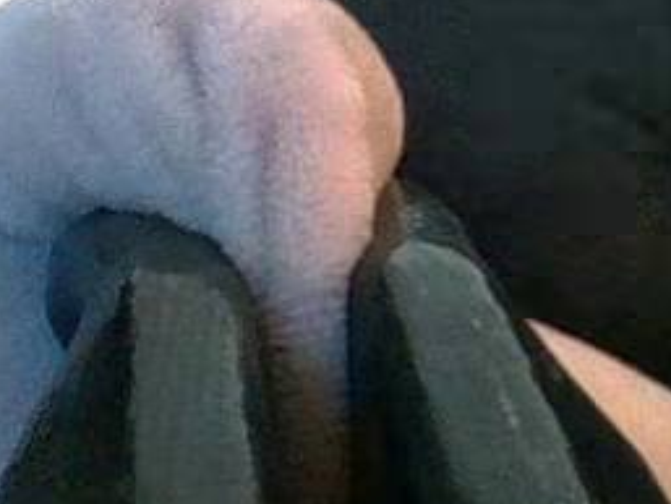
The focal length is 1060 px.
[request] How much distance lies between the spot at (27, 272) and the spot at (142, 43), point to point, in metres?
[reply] 0.028m.
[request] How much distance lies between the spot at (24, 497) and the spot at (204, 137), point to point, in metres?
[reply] 0.034m.
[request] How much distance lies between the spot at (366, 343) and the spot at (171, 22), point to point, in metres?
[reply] 0.034m.
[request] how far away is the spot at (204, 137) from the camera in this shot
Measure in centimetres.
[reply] 8.4cm.
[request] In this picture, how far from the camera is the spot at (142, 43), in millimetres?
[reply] 90mm.
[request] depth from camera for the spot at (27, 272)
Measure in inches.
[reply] 4.1in.
